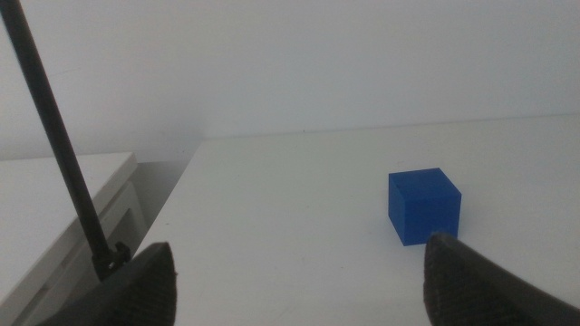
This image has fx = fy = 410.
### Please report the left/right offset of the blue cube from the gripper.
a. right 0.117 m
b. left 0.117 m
a. right 0.117 m

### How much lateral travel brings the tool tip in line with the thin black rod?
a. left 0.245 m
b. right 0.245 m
a. left 0.245 m

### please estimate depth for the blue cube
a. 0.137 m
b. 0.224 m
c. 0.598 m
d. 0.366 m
d. 0.366 m

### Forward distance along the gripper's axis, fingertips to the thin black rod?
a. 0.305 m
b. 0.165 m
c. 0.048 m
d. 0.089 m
a. 0.305 m

